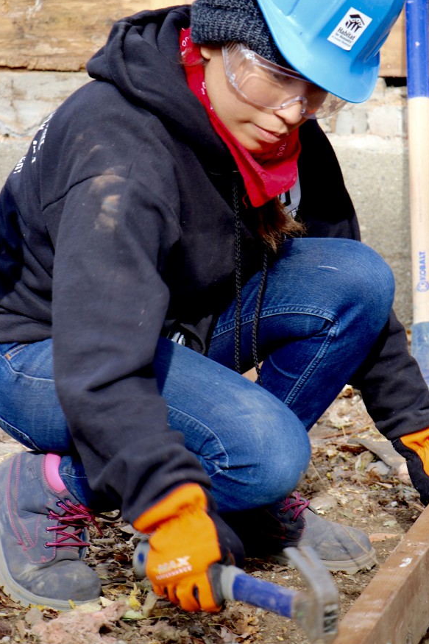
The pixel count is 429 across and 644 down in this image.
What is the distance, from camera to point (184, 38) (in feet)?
6.46

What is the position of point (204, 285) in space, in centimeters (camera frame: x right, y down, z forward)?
(-2, -9, 215)

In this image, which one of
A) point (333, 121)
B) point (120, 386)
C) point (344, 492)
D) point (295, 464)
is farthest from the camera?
point (333, 121)

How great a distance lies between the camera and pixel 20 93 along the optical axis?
4.30m

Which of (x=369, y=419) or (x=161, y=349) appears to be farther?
(x=369, y=419)

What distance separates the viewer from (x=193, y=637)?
200 centimetres

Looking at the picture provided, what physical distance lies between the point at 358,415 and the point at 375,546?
3.67 feet

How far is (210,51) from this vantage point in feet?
6.16

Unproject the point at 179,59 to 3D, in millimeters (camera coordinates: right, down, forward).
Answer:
(-75, -570, 1924)

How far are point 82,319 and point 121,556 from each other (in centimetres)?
101

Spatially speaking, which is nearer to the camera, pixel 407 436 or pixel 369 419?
pixel 407 436

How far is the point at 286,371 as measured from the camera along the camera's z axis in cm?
234

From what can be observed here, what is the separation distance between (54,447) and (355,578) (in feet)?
2.77

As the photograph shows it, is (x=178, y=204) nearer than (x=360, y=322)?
Yes

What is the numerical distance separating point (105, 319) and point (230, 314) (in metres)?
0.77

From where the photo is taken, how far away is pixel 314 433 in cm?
339

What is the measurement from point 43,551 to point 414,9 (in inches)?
115

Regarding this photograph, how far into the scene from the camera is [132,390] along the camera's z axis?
160 cm

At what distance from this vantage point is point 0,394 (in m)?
2.15

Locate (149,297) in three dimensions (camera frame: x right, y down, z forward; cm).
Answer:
(-12, -5, 165)

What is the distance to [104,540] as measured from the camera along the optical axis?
2.51 metres

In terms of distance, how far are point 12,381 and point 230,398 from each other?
1.72 ft

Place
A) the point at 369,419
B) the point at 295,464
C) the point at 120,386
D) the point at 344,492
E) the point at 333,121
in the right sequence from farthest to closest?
the point at 333,121 → the point at 369,419 → the point at 344,492 → the point at 295,464 → the point at 120,386
